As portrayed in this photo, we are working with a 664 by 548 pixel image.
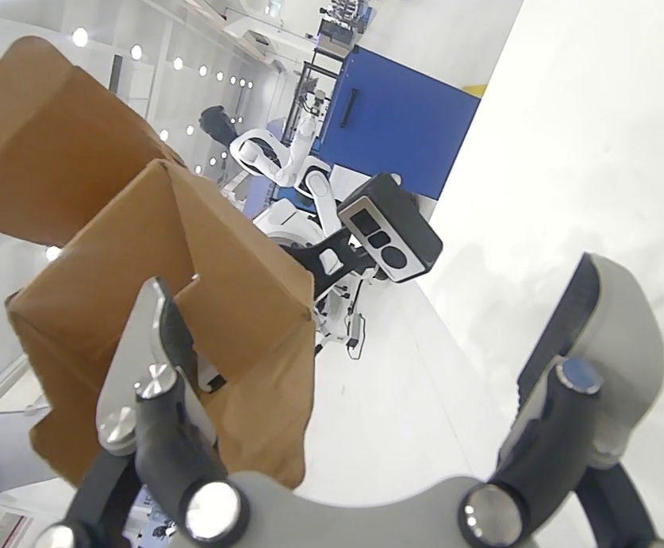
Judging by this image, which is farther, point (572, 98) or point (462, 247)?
point (462, 247)

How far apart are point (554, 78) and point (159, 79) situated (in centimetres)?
681.8

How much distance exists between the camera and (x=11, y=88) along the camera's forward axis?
5.43 inches

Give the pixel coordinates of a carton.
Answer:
[91, 212]

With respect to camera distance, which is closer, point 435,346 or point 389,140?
point 389,140

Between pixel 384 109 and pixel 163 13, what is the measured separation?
19.837 feet

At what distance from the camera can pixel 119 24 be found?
5043 mm

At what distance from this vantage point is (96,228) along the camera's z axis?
141 millimetres

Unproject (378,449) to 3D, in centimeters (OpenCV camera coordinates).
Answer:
(28.1, 97.5, 215.7)

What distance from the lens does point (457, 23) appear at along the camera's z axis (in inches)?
110.43

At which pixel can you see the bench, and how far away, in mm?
[662,92], 267 mm

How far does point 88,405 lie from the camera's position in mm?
152

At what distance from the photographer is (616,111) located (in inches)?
12.09

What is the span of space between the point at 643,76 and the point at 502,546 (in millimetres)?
385

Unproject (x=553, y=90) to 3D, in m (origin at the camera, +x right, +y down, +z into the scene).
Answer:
(0.246, -0.201, 0.398)

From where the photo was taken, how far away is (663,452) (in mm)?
206

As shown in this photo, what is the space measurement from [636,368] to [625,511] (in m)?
0.027

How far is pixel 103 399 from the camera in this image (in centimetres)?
9.0

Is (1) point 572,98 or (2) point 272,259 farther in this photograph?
(1) point 572,98
